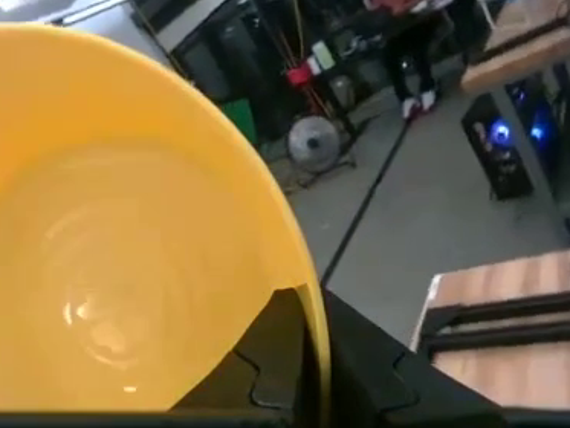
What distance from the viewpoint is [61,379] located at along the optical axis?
0.135 meters

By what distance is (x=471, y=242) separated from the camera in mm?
2715

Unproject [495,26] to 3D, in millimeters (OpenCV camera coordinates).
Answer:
(925, -822, 2233)

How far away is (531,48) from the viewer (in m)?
1.797

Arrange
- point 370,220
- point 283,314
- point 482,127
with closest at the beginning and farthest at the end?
point 283,314 < point 482,127 < point 370,220

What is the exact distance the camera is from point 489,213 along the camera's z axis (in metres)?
2.858

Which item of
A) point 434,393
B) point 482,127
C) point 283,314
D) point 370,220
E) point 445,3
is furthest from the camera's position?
point 445,3

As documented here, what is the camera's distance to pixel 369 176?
4371 millimetres

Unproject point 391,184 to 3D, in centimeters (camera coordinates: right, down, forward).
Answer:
(84.0, -23.3, 396.7)

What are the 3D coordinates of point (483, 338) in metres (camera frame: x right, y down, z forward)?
(0.283, 0.178, 0.713)

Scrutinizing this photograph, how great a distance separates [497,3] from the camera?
225.4 centimetres

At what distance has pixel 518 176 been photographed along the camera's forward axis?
2.749 m

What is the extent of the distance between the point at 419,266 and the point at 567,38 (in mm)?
1429

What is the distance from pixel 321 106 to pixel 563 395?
5.063m

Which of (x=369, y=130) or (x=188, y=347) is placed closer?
(x=188, y=347)

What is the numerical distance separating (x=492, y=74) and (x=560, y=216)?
79.6 cm

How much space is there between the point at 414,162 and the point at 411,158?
0.118m

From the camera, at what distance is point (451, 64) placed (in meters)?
5.311

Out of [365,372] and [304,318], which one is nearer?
[365,372]

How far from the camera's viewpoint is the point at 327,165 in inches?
202.04

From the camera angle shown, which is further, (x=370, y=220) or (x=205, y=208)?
(x=370, y=220)

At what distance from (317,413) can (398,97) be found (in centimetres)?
544.3

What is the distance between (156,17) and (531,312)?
5.433 m
